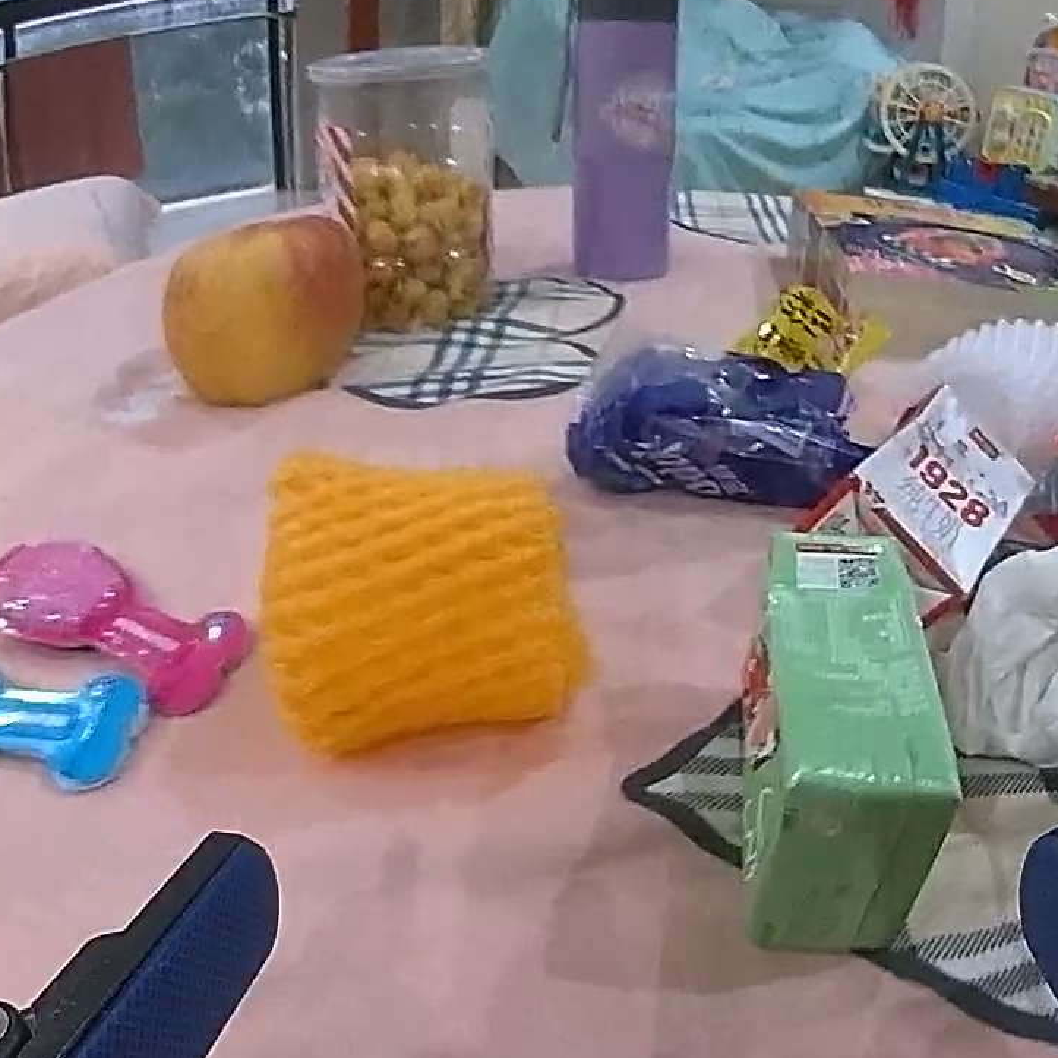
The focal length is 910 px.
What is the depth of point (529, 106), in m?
2.104
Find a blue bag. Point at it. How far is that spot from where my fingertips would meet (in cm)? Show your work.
Where the fingertips would meet: pixel (641, 814), depth ≈ 13.1 cm
Blue bag: pixel (703, 436), depth ≈ 28.3 cm
Ahead = object depth - fingertip depth = 28.3 - 13.1 = 15.2 cm
Right of the fingertips ≈ 1.9 cm
Down from the fingertips ≈ -8.0 cm
Straight-line distance = sqrt(ahead^2 + right^2 + down^2) = sqrt(15.2^2 + 1.9^2 + (-8.0)^2) = 17.3 cm
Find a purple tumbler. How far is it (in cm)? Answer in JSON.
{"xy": [622, 129], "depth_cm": 48.1}
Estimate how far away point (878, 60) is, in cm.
185.9
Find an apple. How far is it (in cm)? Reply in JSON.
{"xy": [264, 312], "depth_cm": 33.3}
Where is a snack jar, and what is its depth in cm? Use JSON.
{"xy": [410, 188], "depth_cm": 42.3}
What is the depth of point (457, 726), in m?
0.212
